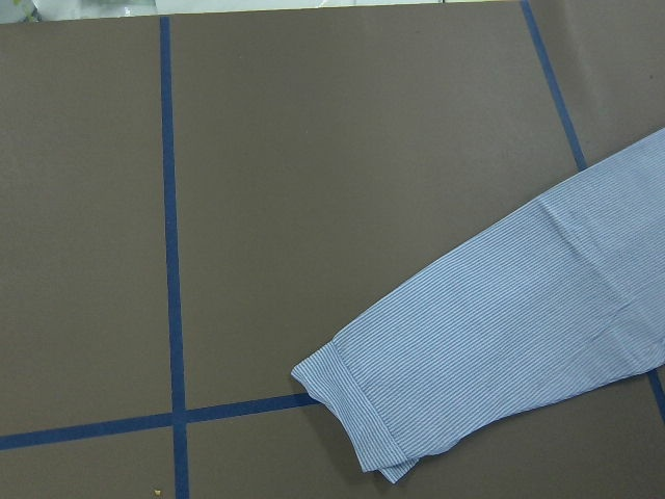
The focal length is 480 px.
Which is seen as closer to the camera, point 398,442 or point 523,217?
point 398,442

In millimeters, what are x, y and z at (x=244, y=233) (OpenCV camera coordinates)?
(-79, -17, 431)

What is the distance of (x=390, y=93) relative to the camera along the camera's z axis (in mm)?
494

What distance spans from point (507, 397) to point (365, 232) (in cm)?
18.5

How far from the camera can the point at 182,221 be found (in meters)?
0.430

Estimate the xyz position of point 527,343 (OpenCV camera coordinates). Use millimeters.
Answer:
(168, 79, 417)

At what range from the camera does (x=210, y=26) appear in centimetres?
50.3

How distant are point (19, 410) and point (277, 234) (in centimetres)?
24.4

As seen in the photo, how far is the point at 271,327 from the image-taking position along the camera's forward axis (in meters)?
0.406

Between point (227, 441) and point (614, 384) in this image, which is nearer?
point (227, 441)

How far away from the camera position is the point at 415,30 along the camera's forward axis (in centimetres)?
52.4

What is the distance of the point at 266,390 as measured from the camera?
1.278ft

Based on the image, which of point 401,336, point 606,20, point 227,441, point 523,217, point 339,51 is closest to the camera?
point 227,441

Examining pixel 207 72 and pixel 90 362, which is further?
pixel 207 72

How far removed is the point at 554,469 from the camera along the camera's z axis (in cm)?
38.7

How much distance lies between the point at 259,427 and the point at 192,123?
0.936 ft

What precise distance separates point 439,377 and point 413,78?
30.3 cm

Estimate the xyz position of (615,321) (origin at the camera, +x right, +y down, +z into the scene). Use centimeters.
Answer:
(25.2, 6.2, 43.1)

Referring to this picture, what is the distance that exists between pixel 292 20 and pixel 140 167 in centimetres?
22.7

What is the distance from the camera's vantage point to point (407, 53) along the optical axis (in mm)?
513

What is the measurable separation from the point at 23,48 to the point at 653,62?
0.669m

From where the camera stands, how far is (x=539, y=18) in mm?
545

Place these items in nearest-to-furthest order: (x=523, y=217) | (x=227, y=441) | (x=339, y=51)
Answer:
(x=227, y=441) → (x=523, y=217) → (x=339, y=51)
